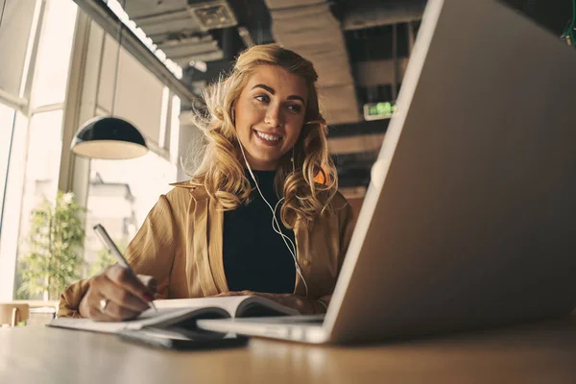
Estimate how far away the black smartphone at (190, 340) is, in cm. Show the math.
Edge pixels: (118, 336), (248, 340)
Real size parallel to the image plane: about 15.0 cm
Apparent size = sqrt((248 - 118)^2 + (340 - 336)^2) = 130 px
Focal length: about 460 px
Depth = focal length * real size / apparent size = 460 * 15.0 / 130 = 53.1 cm
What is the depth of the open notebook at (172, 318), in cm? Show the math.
Edge pixels: (49, 326), (297, 313)
Real size parallel to the image plane: about 37.4 cm
Apparent size = sqrt((297 - 49)^2 + (326 - 313)^2) = 248 px
Depth = focal length * real size / apparent size = 460 * 37.4 / 248 = 69.4 cm
